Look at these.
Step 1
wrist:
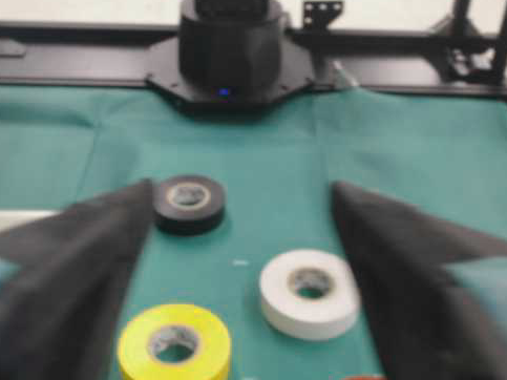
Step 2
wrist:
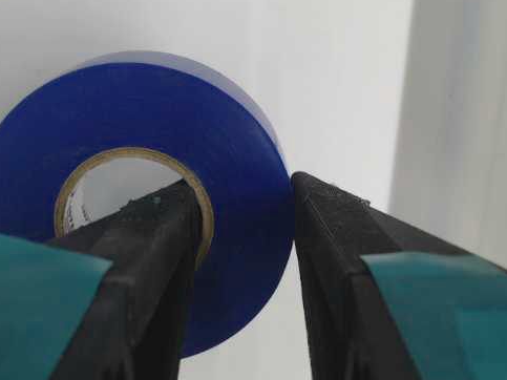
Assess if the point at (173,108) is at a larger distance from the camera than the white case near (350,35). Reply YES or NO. NO
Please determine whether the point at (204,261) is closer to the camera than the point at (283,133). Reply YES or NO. YES
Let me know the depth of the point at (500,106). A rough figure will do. ~7 inches
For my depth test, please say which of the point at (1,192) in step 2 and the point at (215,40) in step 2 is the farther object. the point at (215,40) in step 2
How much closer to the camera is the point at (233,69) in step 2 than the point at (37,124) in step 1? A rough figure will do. 21 inches
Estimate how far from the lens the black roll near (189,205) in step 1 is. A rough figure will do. ~23 inches
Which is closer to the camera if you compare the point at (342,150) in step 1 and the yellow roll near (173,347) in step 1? the yellow roll near (173,347) in step 1
